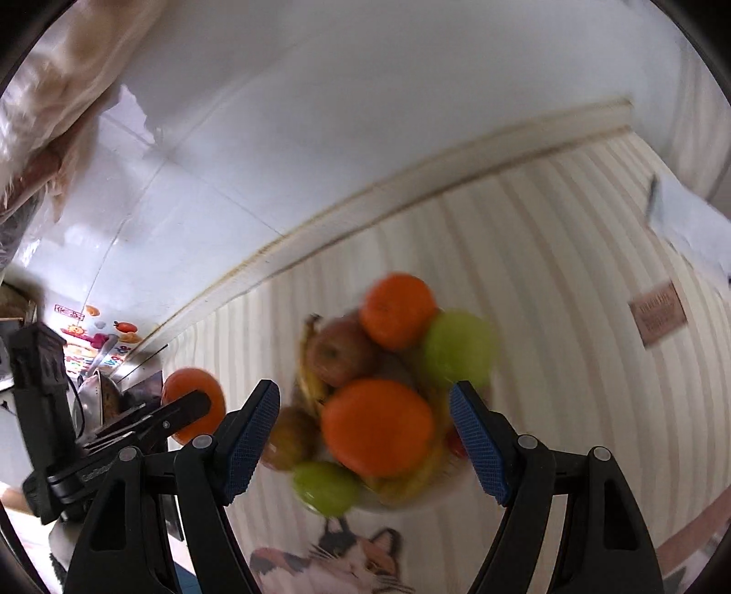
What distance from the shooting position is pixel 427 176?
294 millimetres

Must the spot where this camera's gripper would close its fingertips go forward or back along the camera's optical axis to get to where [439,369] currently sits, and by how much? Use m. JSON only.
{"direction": "forward", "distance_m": 0.059}

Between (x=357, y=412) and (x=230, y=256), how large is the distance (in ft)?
0.985

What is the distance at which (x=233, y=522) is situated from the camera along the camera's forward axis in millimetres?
313

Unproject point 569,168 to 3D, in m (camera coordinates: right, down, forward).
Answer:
(0.249, -0.171, 0.241)

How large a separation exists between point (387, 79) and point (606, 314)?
0.966 feet

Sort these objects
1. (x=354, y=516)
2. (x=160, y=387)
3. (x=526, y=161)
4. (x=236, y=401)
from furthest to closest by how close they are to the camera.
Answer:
(x=160, y=387) > (x=236, y=401) > (x=526, y=161) > (x=354, y=516)

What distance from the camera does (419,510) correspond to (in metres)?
0.220

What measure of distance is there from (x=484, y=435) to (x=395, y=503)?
0.577 feet

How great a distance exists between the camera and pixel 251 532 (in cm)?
29.5

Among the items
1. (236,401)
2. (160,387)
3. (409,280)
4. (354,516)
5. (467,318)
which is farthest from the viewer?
(160,387)

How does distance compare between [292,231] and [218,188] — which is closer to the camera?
[218,188]

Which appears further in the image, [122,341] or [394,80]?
[122,341]

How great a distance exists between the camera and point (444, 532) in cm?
20.1

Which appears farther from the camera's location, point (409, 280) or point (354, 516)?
point (354, 516)

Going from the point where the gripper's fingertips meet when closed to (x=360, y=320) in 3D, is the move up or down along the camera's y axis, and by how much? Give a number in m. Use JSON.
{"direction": "up", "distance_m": 0.028}

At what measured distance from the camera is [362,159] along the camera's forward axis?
0.898 ft

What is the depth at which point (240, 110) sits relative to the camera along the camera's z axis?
0.615ft

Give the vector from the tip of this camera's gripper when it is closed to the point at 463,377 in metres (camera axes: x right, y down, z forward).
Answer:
(0.066, 0.009, 0.049)

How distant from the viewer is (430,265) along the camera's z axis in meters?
0.296

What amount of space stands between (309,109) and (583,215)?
299 mm

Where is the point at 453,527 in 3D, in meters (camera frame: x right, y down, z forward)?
(0.086, 0.206, 0.199)

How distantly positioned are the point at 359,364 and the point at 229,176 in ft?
0.766

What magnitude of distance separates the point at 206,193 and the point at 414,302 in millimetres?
252

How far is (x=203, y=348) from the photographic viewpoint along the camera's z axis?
454 mm

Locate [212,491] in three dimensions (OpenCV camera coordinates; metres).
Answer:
(-0.038, 0.046, 0.053)

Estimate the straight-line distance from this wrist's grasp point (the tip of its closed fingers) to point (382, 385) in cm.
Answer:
7.2
